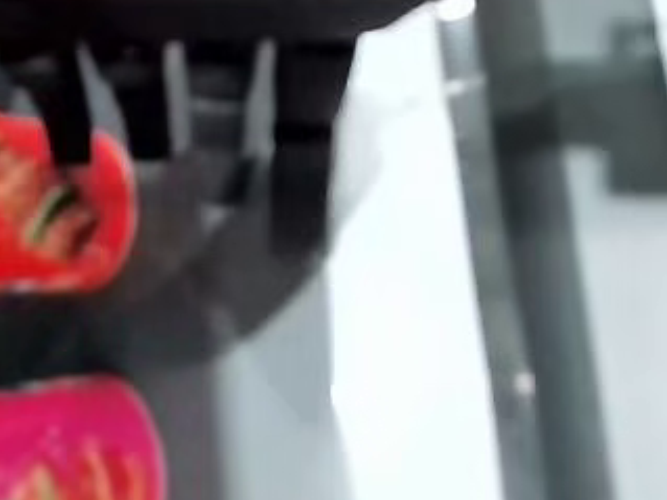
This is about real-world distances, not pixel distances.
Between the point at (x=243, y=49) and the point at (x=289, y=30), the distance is thirty-two millimetres.
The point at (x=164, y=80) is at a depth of one hundred fourteen millimetres.
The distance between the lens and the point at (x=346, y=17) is seventy millimetres.
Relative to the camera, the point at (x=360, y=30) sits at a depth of seventy-six millimetres.
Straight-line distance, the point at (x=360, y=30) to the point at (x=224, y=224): one hundred sixteen millimetres.
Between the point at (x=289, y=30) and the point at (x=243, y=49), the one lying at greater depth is the point at (x=243, y=49).
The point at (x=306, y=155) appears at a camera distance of one hundred twenty-seven millimetres.
